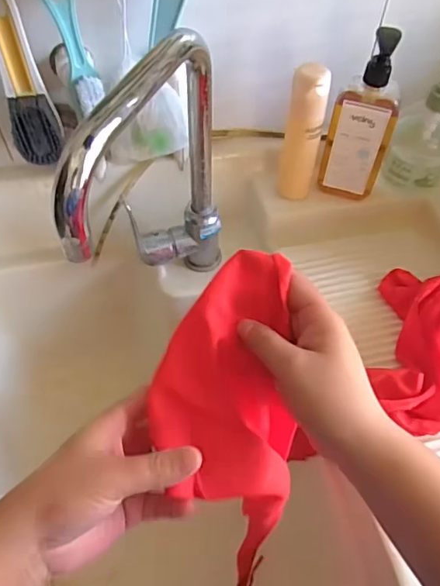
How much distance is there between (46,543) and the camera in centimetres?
27.8

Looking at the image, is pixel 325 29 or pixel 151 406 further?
pixel 325 29

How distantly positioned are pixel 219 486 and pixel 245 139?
1.580 ft

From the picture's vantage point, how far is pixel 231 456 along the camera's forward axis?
0.330 m

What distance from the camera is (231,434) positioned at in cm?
33.1

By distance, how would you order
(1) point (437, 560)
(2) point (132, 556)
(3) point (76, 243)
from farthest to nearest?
(2) point (132, 556) → (3) point (76, 243) → (1) point (437, 560)

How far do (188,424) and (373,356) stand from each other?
0.295 m

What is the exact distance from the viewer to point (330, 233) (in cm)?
65.1

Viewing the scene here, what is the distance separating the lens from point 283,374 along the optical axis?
0.974 feet

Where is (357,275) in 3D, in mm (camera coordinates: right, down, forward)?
(167, -21, 621)

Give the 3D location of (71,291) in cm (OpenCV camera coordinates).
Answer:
(-21.6, -0.3, 74.9)

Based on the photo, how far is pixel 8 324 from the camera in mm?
705

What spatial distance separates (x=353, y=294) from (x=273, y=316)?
0.989ft

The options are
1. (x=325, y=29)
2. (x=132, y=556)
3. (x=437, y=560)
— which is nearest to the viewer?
(x=437, y=560)

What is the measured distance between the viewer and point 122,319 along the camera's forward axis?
789mm

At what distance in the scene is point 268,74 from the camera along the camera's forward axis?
0.638m

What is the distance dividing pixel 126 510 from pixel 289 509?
0.387 metres

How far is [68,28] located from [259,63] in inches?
9.73

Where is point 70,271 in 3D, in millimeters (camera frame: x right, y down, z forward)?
(-217, -31, 742)

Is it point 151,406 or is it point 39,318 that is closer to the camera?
point 151,406

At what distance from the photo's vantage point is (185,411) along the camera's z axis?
32.6 cm

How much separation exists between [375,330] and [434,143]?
0.240 meters
